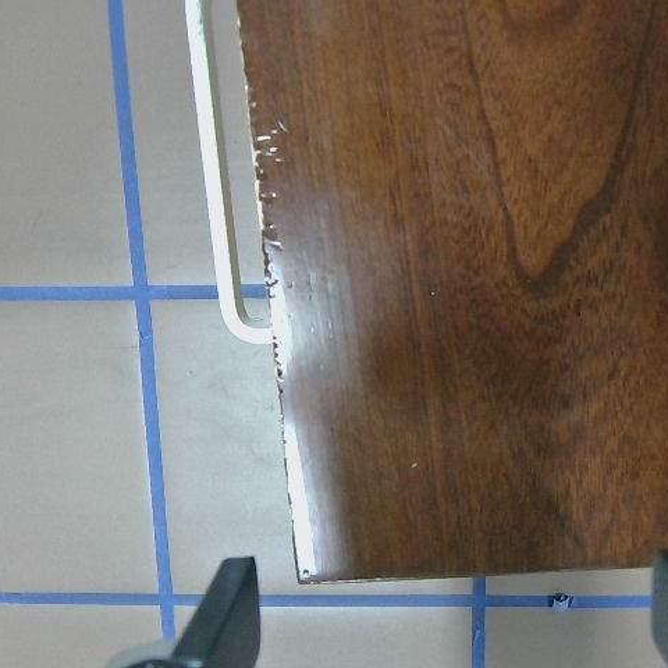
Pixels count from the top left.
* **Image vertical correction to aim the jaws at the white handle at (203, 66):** Up
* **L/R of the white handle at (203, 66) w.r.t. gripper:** Left
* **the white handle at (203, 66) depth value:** 30.7 cm
